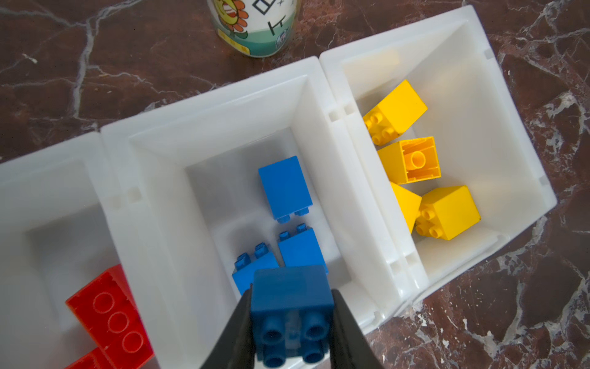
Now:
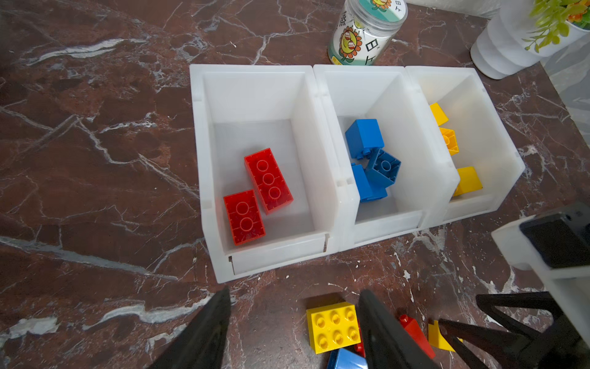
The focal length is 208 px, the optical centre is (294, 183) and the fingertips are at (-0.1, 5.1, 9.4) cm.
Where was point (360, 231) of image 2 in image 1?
out of view
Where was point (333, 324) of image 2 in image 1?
out of view
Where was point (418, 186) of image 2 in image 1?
[367, 275]
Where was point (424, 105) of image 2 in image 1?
[361, 138]
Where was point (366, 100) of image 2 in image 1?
[274, 122]
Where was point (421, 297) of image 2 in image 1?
out of view
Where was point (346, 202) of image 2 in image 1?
out of view
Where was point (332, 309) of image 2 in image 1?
out of view
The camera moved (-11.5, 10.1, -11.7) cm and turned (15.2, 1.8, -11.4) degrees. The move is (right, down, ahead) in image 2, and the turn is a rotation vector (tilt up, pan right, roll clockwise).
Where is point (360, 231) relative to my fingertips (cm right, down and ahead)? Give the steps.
Match in image 1: out of view, so can't triangulate
Depth by eye ≈ 21.6 cm
Right of the camera ≈ 6.9 cm
Down from the camera ≈ 4.6 cm
Offset = (right, down, depth) - fingertips = (6.9, 4.6, 21.6) - (-0.1, 5.1, 9.4) = (7.0, -0.5, 12.2) cm
Would the fingertips close on that exact spot? no
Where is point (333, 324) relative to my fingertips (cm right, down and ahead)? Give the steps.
Match in image 1: out of view, so can't triangulate
Depth by eye ≈ 20.5 cm
Right of the camera ≈ 3.9 cm
Down from the camera ≈ 13.1 cm
Offset = (right, down, depth) - fingertips = (3.9, 13.1, 20.5) - (-0.1, 5.1, 9.4) = (4.0, 8.0, 11.1) cm
Would the fingertips close on that exact spot? no
